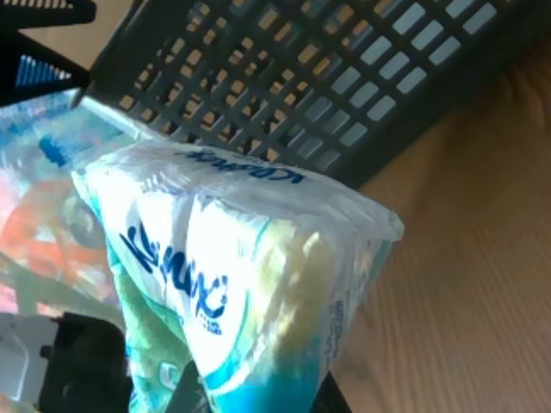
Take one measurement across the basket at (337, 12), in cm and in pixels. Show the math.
Physical span ≈ 34.6 cm
Opposite edges: (111, 41), (529, 41)
Apparent span = 529 - 111 = 418 px
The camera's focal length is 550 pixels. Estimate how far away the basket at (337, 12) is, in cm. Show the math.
Distance = focal length * physical span / apparent span = 550 * 34.6 / 418 = 45.5 cm
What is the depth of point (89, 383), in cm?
46.4
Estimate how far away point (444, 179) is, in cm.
45.4
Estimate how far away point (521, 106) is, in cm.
42.4
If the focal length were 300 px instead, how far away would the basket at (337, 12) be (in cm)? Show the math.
Distance = focal length * physical span / apparent span = 300 * 34.6 / 418 = 24.8 cm
